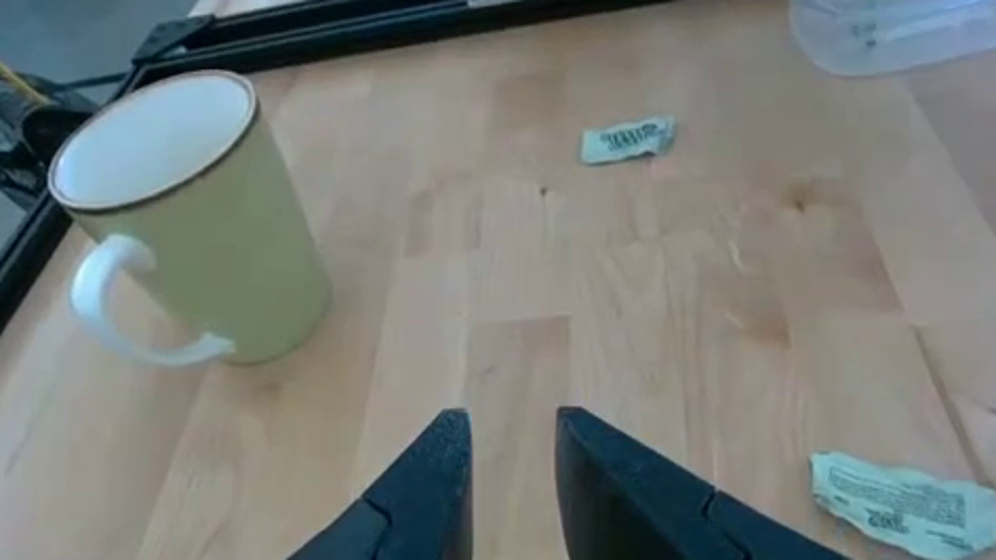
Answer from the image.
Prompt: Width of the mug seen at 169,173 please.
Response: About 0.097 metres.

